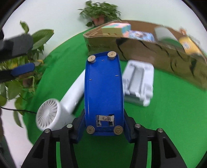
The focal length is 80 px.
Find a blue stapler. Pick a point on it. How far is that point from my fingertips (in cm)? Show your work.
Where the fingertips would meet: pixel (104, 111), depth ≈ 12.9 cm
Blue stapler: pixel (103, 85), depth ≈ 11.1 cm
Forward = object depth - fingertip depth = 11.1 - 12.9 = -1.8 cm
Right of the fingertips ≈ -0.1 cm
Down from the fingertips ≈ -4.2 cm
Total distance = √(forward² + right² + down²) = √((-1.8)² + (-0.1)² + (-4.2)²) = 4.6 cm
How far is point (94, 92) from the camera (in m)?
0.110
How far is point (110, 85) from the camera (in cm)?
10.9
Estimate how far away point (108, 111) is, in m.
0.098
